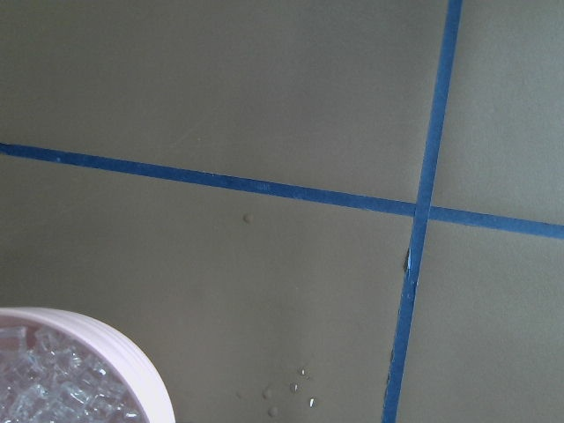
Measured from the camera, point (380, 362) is 31cm away.
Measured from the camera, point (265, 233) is 32cm away.
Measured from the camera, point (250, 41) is 32cm away.
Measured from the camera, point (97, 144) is 33cm away.
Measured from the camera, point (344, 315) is 31cm away.
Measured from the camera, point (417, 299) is 31cm away.
